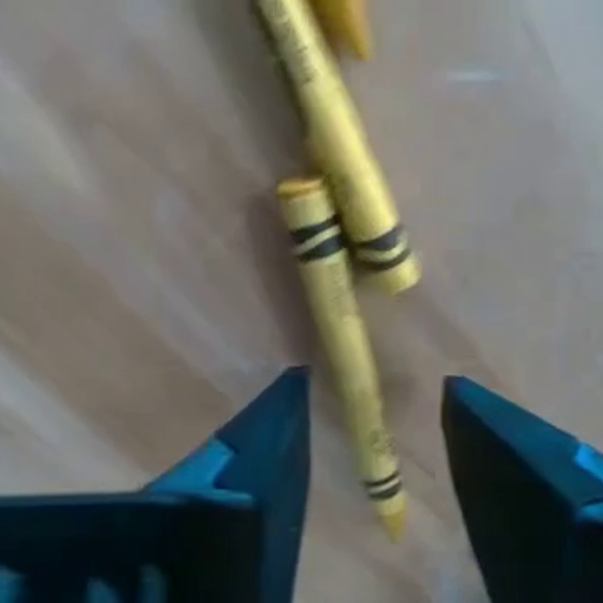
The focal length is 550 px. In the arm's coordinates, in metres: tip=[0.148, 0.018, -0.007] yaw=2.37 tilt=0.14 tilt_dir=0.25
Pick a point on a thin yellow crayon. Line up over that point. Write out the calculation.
Thin yellow crayon: pixel (344, 355)
Going straight down, the gripper lands at: (388, 367)
Gap right in the image: about -0.010 m
Gap up in the image: about 0.006 m
Image right, in the arm's axes = (cos(yaw), sin(yaw)) = (cos(2.37), sin(2.37)) = (-0.717, 0.697)
Image up, in the arm's axes = (-sin(yaw), cos(yaw)) = (-0.697, -0.717)
Move = gap right * image right + gap up * image up = -0.010 * (-0.717, 0.697) + 0.006 * (-0.697, -0.717) = (0.003, -0.011) m
Target = tip + move = (0.148, 0.018) + (0.003, -0.011) = (0.151, 0.007) m
Distance to move = sqrt(0.003^2 + (-0.011)^2) = 0.011 m
Lined up to begin with (within 0.02 m)? 0.011 < 0.02, so yes
